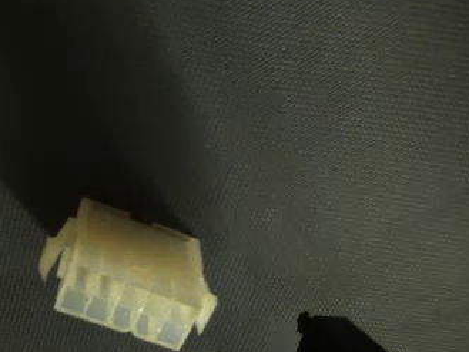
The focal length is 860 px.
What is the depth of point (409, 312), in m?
0.17
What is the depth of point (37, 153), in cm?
15.7
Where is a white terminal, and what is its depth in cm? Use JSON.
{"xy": [126, 278], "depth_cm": 14.8}
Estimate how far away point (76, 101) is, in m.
0.15
